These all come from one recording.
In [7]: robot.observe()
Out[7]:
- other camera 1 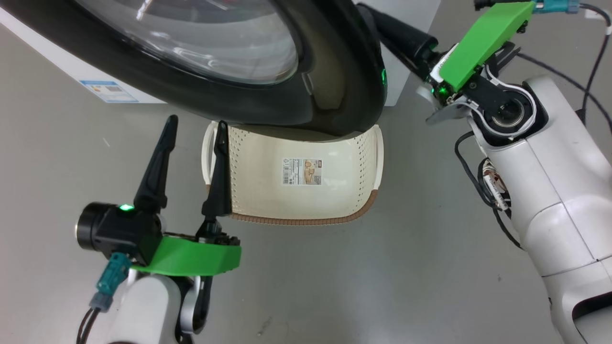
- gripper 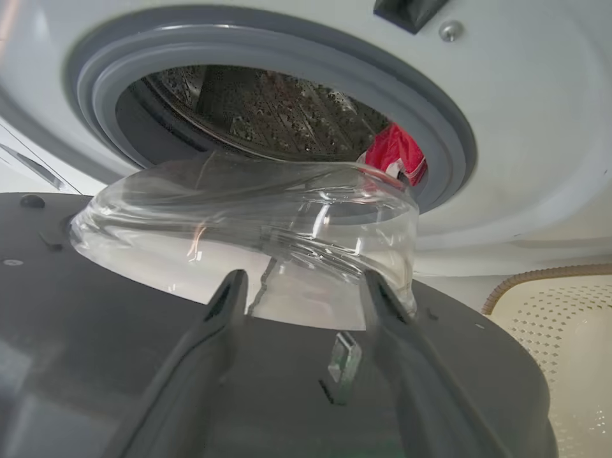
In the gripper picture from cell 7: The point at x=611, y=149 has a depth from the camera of 0.195 m.
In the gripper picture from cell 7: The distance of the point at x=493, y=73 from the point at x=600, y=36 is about 0.041 m.
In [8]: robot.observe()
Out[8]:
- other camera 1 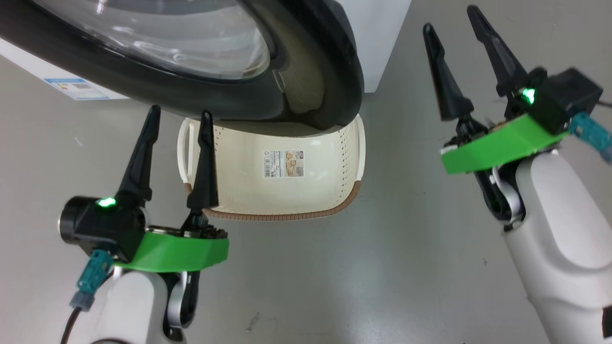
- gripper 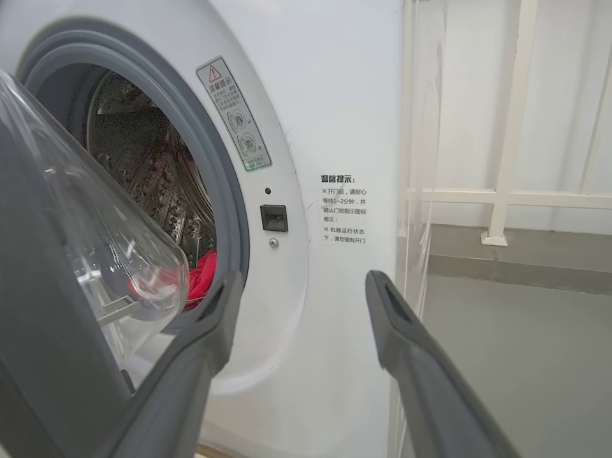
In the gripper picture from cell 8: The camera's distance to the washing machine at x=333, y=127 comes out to 0.194 m.
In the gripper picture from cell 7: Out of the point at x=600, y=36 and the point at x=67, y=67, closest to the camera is the point at x=600, y=36.
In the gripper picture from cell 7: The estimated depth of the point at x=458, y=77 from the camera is 0.162 m.
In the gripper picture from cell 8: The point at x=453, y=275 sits 1.046 m from the camera.
